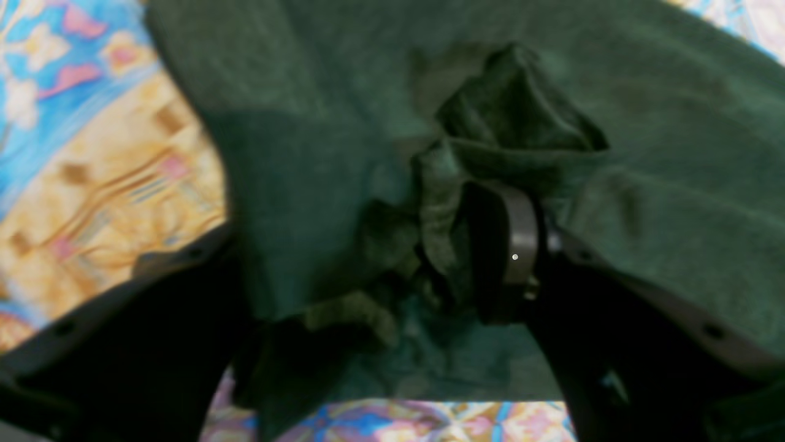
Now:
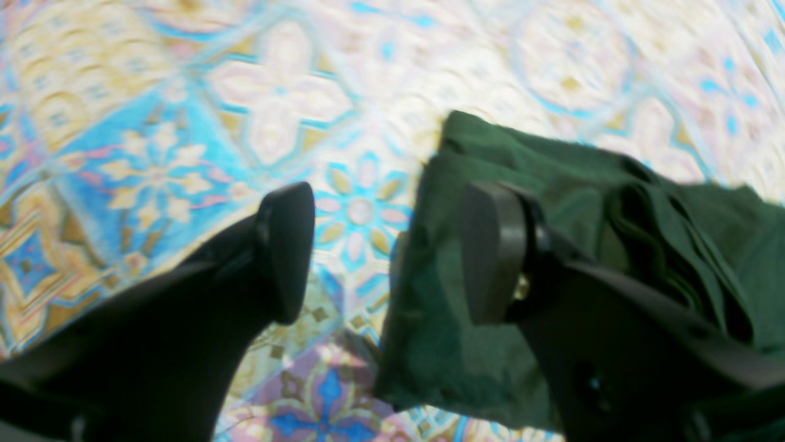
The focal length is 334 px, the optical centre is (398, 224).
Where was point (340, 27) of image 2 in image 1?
out of view
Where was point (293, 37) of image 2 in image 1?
out of view
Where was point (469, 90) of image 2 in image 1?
out of view
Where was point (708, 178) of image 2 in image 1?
out of view
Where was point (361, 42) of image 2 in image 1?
out of view
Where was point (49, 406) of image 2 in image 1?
on the gripper
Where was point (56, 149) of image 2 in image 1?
out of view
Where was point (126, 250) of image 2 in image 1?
out of view
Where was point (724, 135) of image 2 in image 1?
out of view
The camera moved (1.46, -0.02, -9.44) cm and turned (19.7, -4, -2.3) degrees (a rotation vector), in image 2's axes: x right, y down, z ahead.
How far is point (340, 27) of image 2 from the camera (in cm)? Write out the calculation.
In image 1: out of view, so can't triangulate
Depth ~ 21.3 cm
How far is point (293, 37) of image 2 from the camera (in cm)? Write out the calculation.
In image 1: out of view, so can't triangulate
Depth ~ 21.0 cm
